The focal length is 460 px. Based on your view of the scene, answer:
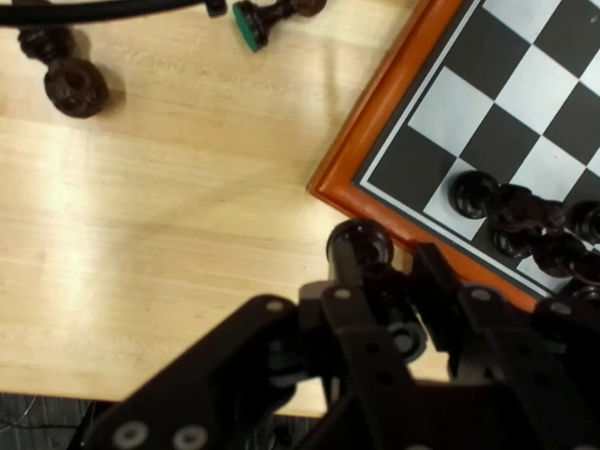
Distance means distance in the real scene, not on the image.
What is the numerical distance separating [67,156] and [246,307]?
218mm

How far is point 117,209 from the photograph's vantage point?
0.959 feet

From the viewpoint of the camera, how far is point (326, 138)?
0.294m

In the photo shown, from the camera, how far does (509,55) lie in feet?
0.897

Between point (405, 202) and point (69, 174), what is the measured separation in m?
0.210

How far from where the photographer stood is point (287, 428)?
1472 millimetres

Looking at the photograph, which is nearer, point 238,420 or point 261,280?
point 238,420

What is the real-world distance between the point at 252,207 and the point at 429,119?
12.3 cm

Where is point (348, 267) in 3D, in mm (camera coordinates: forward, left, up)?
(146, -15, -14)

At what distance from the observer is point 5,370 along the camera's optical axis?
30.7cm

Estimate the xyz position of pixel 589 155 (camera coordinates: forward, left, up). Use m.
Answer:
(0.294, -0.186, 0.045)

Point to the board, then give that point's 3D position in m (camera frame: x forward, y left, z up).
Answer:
(377, 109), at (0.275, -0.047, 0.069)

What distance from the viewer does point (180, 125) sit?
28.4 centimetres

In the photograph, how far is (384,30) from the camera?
0.282 meters

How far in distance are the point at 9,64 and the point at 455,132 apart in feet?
0.876

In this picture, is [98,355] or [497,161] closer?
[497,161]

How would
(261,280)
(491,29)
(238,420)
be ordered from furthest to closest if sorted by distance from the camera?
(261,280) → (491,29) → (238,420)

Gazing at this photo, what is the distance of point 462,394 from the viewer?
0.304 ft
